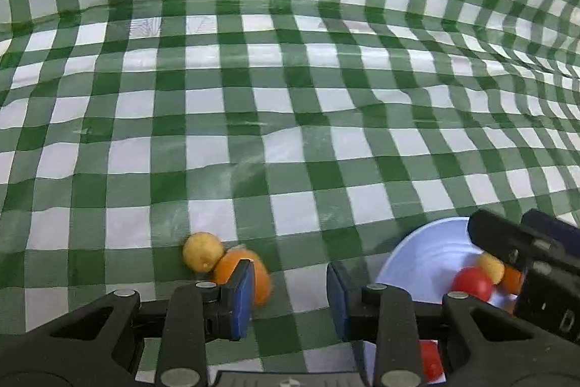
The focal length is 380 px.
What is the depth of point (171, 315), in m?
0.082
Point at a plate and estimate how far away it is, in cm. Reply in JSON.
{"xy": [424, 264], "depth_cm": 26.4}
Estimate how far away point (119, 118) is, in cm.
28.4
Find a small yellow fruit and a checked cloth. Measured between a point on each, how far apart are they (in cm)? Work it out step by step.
Small yellow fruit: at (203, 250), depth ≈ 23.0 cm
Checked cloth: at (307, 52), depth ≈ 36.6 cm
Offset across the image ≈ 18.7 cm
Depth offset = 36.6 − 23.0 = 13.6 cm
Distance = √(offset across the image² + depth offset²) = √(18.7² + 13.6²) = 23.1 cm
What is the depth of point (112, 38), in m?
0.342
